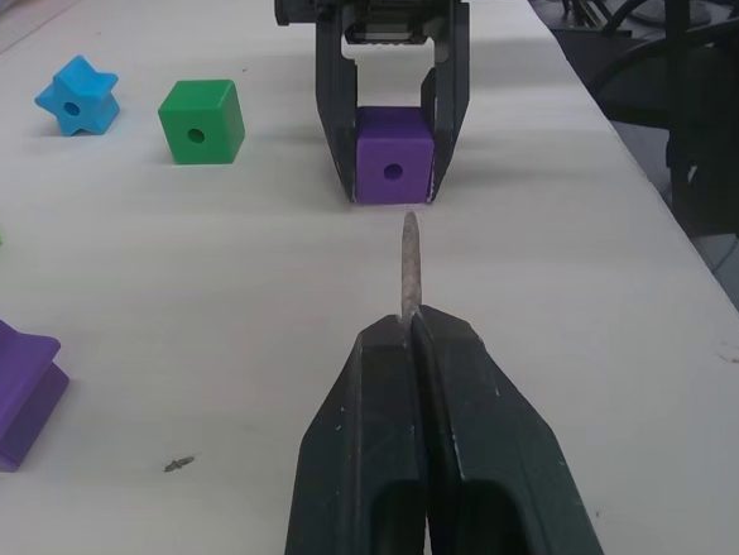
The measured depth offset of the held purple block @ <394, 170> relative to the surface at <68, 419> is 6.1 cm.
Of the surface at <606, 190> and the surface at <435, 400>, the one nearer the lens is the surface at <435, 400>.
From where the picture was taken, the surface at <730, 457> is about 12.6 cm away.
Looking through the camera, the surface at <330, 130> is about 18.9 cm away.
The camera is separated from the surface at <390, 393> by 6.9 cm.
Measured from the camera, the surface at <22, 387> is 12.5 cm away.
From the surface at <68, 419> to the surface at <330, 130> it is 13.0 cm.
